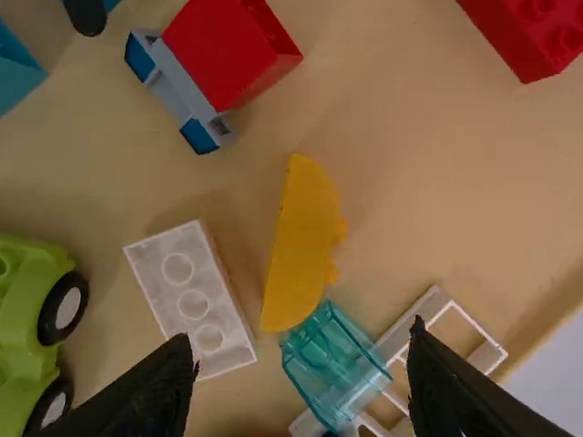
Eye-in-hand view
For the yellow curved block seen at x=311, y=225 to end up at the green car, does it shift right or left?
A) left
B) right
A)
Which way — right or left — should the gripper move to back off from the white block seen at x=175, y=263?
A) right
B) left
A)
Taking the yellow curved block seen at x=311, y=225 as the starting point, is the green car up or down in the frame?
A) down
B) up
A)
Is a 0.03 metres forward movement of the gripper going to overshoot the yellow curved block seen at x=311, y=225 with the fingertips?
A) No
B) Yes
A)
